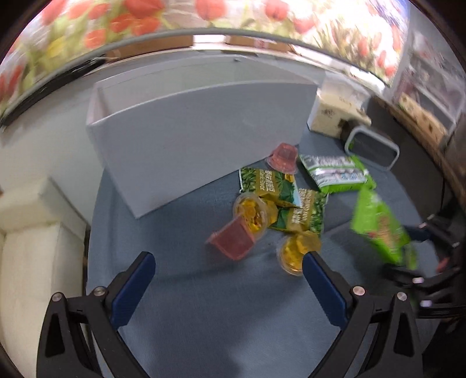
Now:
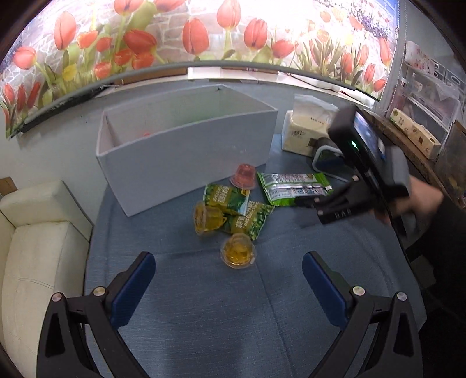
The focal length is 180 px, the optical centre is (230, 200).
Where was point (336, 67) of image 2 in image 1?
[354, 49]
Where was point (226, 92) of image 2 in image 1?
[245, 63]
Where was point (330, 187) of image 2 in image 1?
[366, 172]
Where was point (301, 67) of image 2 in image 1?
[320, 45]
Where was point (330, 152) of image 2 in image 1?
[363, 135]
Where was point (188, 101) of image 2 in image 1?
[201, 72]
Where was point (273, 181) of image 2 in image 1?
[315, 164]
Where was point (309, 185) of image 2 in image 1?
[350, 170]
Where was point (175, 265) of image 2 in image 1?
[218, 284]
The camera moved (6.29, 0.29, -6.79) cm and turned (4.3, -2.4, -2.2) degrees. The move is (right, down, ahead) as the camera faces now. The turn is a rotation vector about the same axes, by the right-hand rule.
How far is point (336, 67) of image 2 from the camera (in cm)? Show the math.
In image 1: (354, 49)
Lens distortion: too large to triangulate
Depth: about 36.7 cm
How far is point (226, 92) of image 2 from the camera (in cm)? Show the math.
In image 1: (245, 63)
Lens distortion: too large to triangulate
Depth: about 37.3 cm
